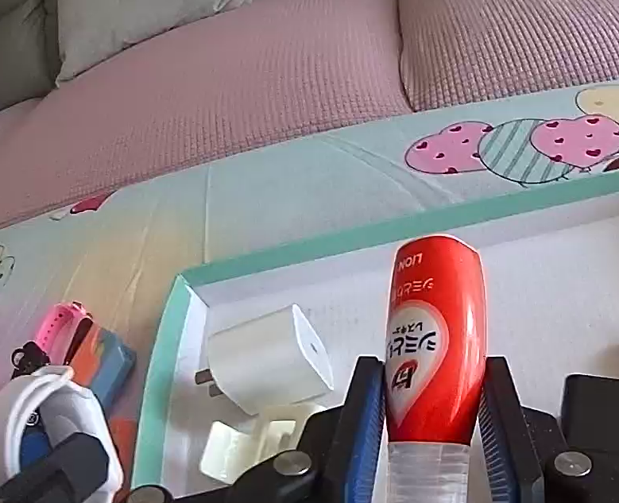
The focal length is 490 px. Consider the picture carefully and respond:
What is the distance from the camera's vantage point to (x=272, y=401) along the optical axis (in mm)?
202

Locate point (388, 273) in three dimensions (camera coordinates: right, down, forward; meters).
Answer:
(0.040, 0.011, 0.247)

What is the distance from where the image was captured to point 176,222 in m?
0.35

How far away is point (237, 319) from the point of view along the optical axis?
265 mm

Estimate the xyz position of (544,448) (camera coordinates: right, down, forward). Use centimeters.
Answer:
(4.2, 3.8, 7.8)

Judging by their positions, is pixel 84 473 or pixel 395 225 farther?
pixel 395 225

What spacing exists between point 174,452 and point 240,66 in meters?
0.45

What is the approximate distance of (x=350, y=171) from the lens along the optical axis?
323 mm

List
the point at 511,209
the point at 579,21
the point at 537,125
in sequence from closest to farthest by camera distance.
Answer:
the point at 511,209 → the point at 537,125 → the point at 579,21

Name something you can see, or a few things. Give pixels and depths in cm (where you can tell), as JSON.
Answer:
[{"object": "clear cap", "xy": [427, 493]}, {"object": "cream plastic clip", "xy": [250, 445], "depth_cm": 18.5}, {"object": "white plug adapter", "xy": [278, 358], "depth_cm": 19.1}]

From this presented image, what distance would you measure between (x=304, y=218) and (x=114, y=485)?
7.67 inches

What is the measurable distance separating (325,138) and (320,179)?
57 millimetres

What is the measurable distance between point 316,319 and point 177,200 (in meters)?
0.18

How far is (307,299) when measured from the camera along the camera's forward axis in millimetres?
256

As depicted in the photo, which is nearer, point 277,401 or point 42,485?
point 42,485

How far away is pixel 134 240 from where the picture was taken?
0.35 m

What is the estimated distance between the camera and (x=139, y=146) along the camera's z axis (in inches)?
19.41

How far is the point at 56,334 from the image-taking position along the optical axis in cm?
31.7
